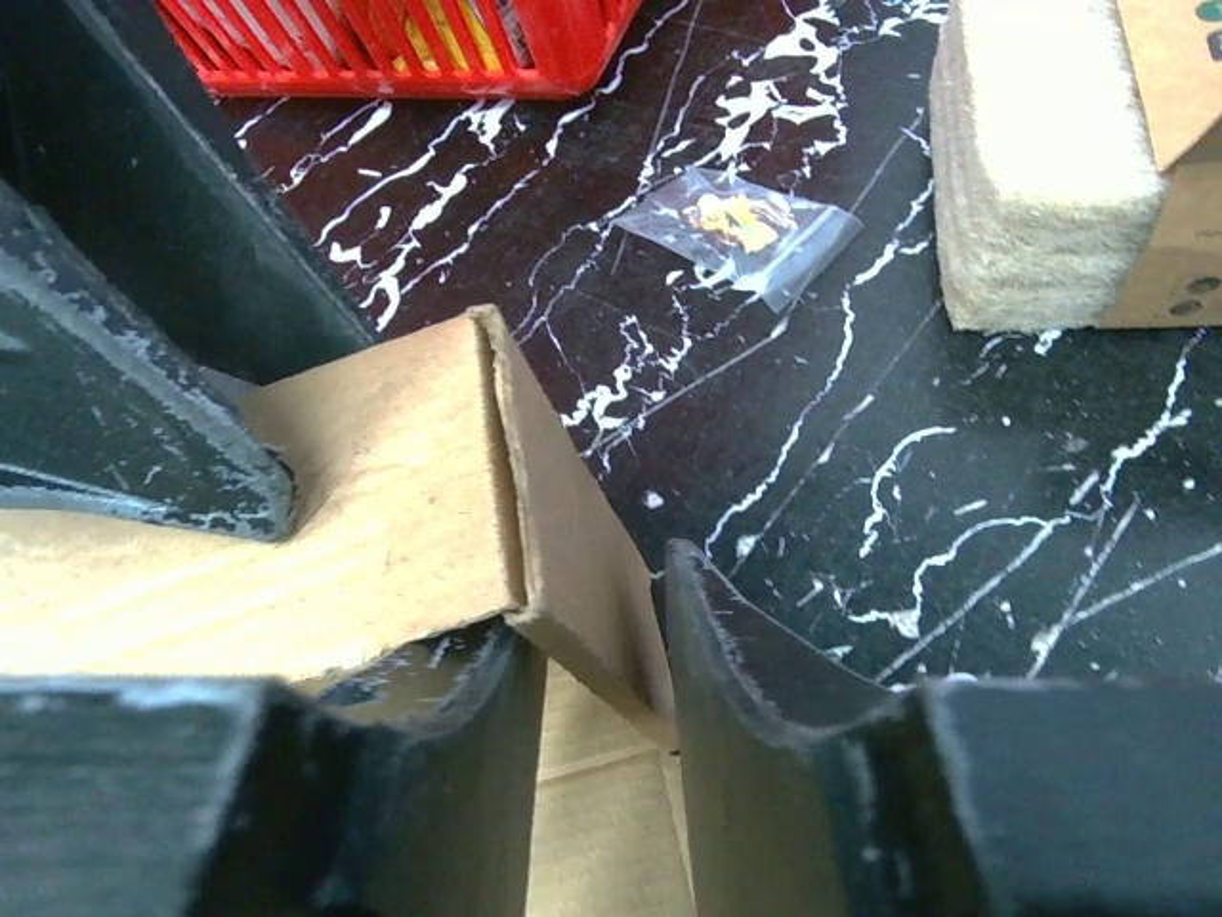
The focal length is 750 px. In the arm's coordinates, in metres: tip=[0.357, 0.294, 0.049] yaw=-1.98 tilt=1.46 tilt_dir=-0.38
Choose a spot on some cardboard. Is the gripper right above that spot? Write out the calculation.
Cardboard: at (1173, 291)
Going straight down, the gripper lands at: (609, 564)
Error right in the picture ≈ 0.126 m
Error up in the picture ≈ 0.056 m
Picture right, in the arm's axes = (cos(yaw), sin(yaw)) = (cos(-1.98), sin(-1.98)) = (-0.398, -0.917)
Picture up, in the arm's axes = (-sin(yaw), cos(yaw)) = (0.917, -0.398)
Move = error right * picture right + error up * picture up = 0.126 * (-0.398, -0.917) + 0.056 * (0.917, -0.398) = (0.001, -0.138) m
New position = tip + move = (0.357, 0.294) + (0.001, -0.138) = (0.358, 0.156) m
Length of the move = sqrt(0.001^2 + (-0.138)^2) = 0.138 m
Lined up (within 0.02 m)? 0.138 >= 0.02, so no
